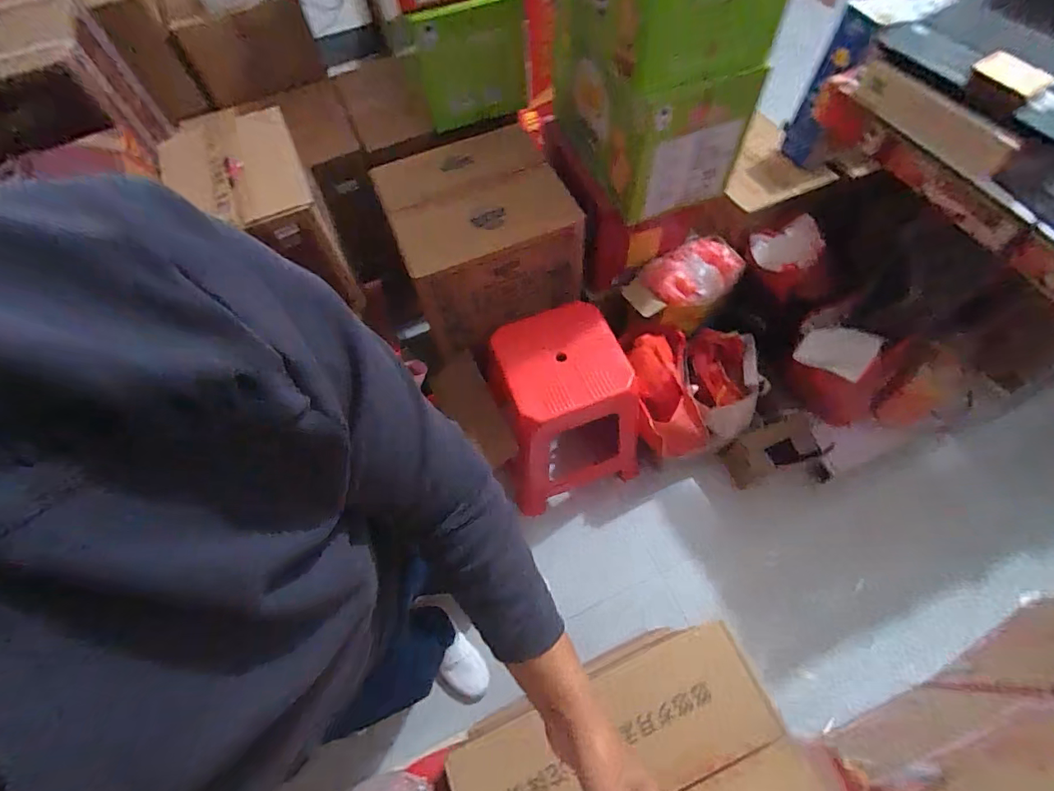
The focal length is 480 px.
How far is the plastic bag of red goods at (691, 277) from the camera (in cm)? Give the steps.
Edges: (635, 309), (736, 252)
Physical size ≈ 30.1 cm
Size in the image = sqrt((736 - 635)^2 + (309 - 252)^2) = 116 px
Depth = focal length * physical size / size in the image = 480 * 30.1 / 116 = 124.6 cm
